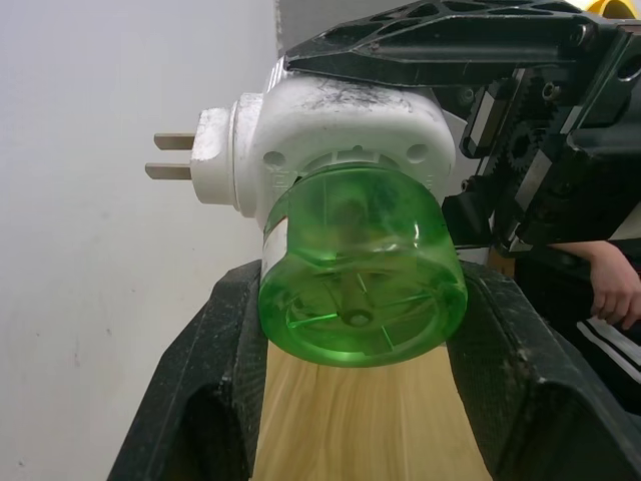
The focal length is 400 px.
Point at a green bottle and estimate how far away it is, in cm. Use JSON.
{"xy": [364, 290], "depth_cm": 7.3}
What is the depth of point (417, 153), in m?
0.090
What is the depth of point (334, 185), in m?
0.079
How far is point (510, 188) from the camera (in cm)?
12.1
